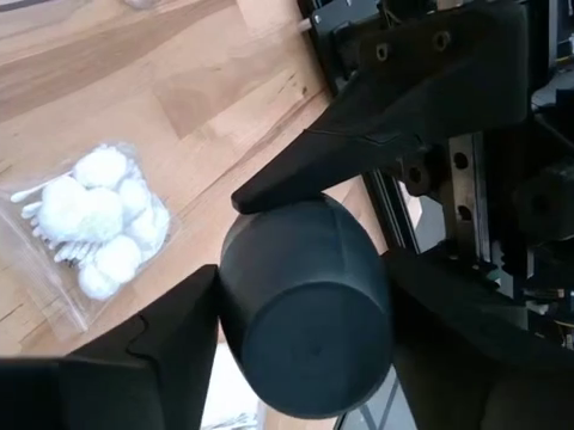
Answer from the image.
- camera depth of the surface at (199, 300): 8 cm
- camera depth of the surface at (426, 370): 8 cm
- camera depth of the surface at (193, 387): 8 cm
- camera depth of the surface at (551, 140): 12 cm
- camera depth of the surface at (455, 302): 8 cm
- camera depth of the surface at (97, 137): 26 cm
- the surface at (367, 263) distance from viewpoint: 8 cm
